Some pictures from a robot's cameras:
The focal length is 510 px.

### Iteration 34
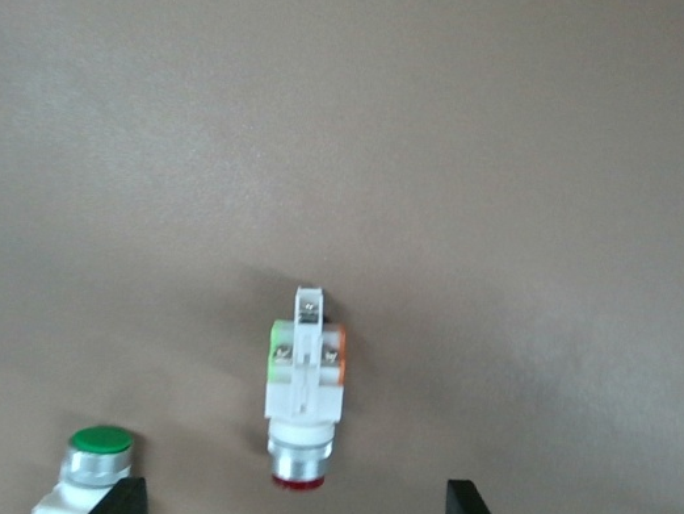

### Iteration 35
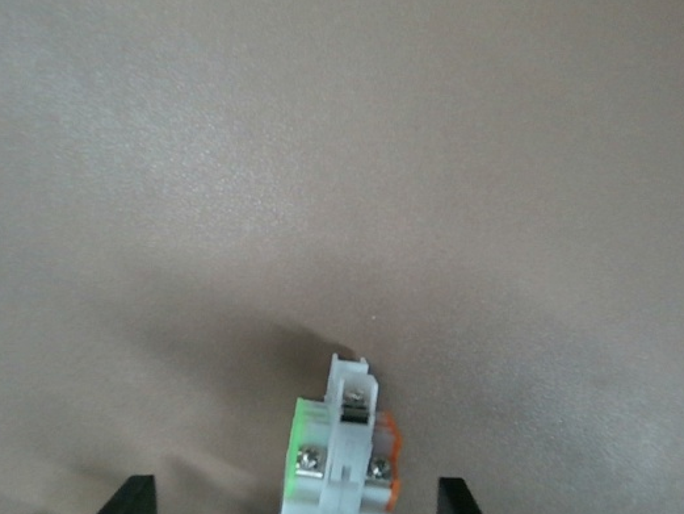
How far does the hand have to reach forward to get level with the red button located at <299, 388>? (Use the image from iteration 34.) 0.04 m
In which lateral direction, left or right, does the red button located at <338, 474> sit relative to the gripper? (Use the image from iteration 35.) right
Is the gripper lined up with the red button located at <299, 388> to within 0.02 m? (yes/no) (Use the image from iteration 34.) no
